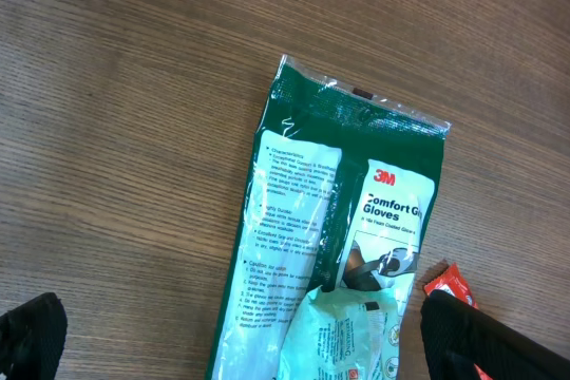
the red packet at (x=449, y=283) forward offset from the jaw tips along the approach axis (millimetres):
123
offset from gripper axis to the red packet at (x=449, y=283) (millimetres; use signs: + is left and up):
-149, -98
